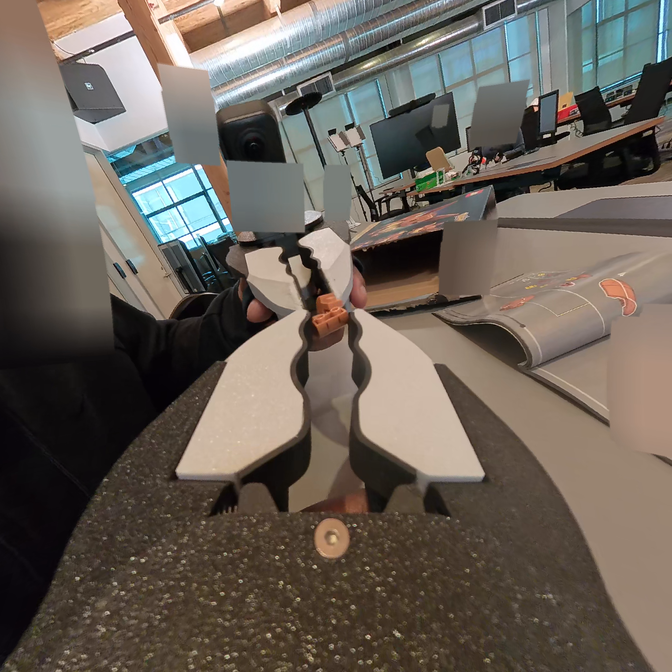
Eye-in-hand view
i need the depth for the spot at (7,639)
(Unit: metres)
Somewhere near 0.15 m.
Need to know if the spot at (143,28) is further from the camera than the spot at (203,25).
no
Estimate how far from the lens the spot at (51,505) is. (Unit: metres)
Roughly 0.19 m from the viewpoint.
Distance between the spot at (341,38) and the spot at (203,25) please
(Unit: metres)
My estimate is 1.81 m.
